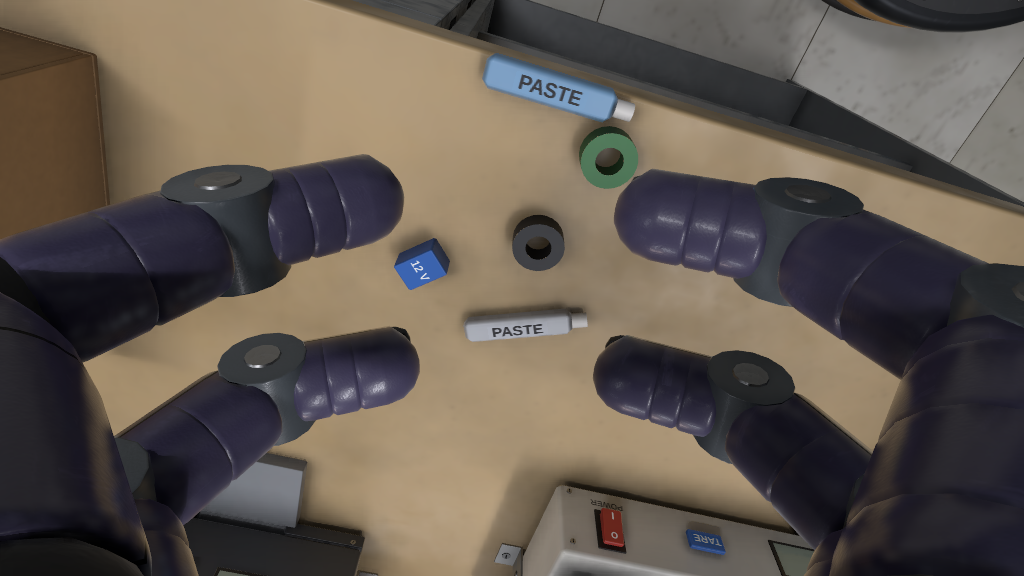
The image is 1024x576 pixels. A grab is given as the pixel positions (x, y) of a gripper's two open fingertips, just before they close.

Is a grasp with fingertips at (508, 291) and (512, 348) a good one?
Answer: Yes

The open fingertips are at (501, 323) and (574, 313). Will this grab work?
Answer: No

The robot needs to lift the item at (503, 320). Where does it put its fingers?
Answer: [[521, 296], [527, 341]]

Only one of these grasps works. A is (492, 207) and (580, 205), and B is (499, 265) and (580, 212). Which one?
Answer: B

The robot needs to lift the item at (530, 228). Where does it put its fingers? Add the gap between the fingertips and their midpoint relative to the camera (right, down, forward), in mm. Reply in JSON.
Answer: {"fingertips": [[495, 241], [580, 238]], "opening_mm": 53, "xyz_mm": [16, -30, 358]}

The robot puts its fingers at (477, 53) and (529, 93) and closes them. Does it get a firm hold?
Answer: No

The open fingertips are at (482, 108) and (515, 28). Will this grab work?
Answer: Yes

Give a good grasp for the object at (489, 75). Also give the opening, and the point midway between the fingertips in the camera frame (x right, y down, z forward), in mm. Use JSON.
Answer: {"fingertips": [[547, 125], [571, 50]], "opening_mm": 41, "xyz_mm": [26, -108, 312]}

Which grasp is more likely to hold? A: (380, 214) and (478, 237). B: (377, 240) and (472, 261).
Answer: B

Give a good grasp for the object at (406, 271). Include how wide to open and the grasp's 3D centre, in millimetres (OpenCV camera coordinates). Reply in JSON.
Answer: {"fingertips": [[406, 231], [441, 285]], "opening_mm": 43, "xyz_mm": [-56, -18, 367]}

